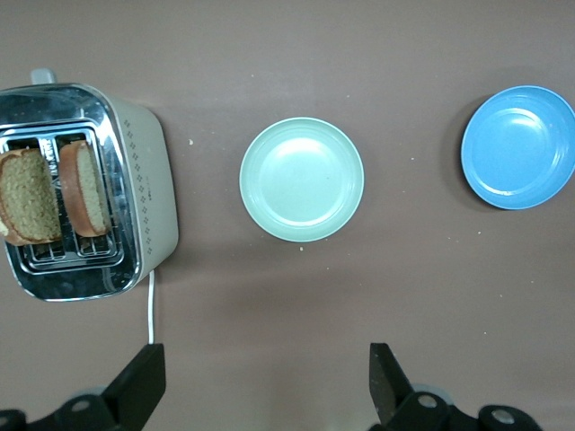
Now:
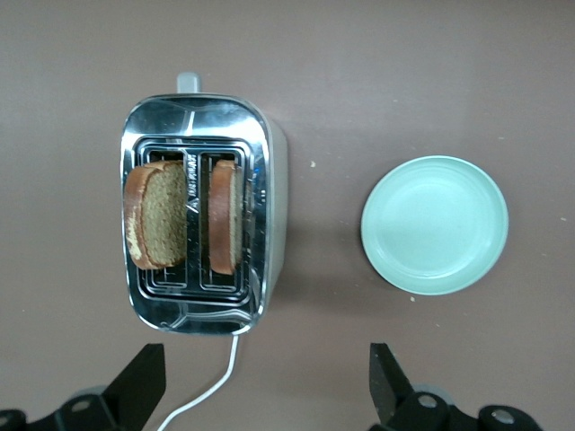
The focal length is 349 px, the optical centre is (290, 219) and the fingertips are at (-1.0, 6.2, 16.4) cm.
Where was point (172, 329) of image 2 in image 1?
[61, 297]
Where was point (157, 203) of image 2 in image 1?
[19, 184]
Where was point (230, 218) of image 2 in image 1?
[82, 186]
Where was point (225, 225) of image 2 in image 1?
[77, 192]
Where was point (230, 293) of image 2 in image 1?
[106, 256]
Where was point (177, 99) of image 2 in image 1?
[23, 90]
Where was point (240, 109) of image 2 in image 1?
[81, 94]
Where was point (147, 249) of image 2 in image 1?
[14, 224]
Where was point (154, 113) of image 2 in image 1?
[3, 106]
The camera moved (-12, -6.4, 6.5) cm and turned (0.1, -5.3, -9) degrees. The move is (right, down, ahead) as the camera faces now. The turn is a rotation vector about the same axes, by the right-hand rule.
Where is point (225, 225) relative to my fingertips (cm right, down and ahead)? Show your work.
In image 1: (77, 192)
Lens distortion: small
Corrected for the turn = (77, 192) rotated by (-0.1, 5.3, 9) degrees = (125, 165)
Parallax in x = 125 - 225 = -100 px
Pixels from centre = 125 - 290 = -165 px
Depth = (focal length · move right - pixels from centre · move ahead) / parallax = (349 · (-12) - (-165) · 6.5) / (-100) = (-4188 - (-1072.5)) / (-100) = -3115.5 / (-100) = 31.2 cm
Right of the camera = (x - centre x) · depth / focal length = (225 - 290) · 31.2 / 349 = -5.8 cm
Down from the camera = (y - centre y) · depth / focal length = (225 - 219) · 31.2 / 349 = 0.5 cm
From the fingertips = (right, down, depth) - fingertips = (-5.8, 0.5, 31.2) - (-1.0, 6.2, 16.4) = (-4.8, -5.7, 14.8) cm
If I closed now, would that point be between the fingertips? no
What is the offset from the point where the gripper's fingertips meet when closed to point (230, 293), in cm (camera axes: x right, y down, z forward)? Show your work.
In image 1: (106, 256)
Lens distortion: small
Corrected for the turn = (106, 256) rotated by (-0.1, 5.3, 9) degrees = (142, 229)
Parallax in x = 142 - 230 = -88 px
Pixels from centre = 142 - 290 = -148 px
Depth = (focal length · move right - pixels from centre · move ahead) / parallax = (349 · (-12) - (-148) · 6.5) / (-88) = (-4188 - (-962)) / (-88) = -3226 / (-88) = 36.7 cm
Right of the camera = (x - centre x) · depth / focal length = (230 - 290) · 36.7 / 349 = -6.3 cm
Down from the camera = (y - centre y) · depth / focal length = (293 - 219) · 36.7 / 349 = 7.8 cm
From the fingertips = (right, down, depth) - fingertips = (-6.3, 7.8, 36.7) - (-1.0, 6.2, 16.4) = (-5.3, 1.6, 20.3) cm
If I closed now, would that point be between the fingertips? no
